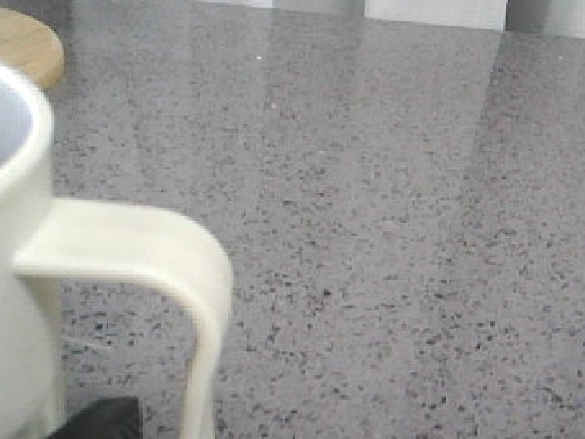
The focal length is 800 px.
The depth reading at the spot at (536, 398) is 22.0cm.
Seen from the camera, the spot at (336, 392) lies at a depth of 21.7cm.
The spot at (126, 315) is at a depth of 24.1cm.
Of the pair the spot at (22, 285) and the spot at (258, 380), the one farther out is the spot at (258, 380).
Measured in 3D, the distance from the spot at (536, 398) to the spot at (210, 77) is 25.4cm.
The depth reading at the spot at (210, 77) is 41.5cm.
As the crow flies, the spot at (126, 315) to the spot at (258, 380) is 4.7cm.
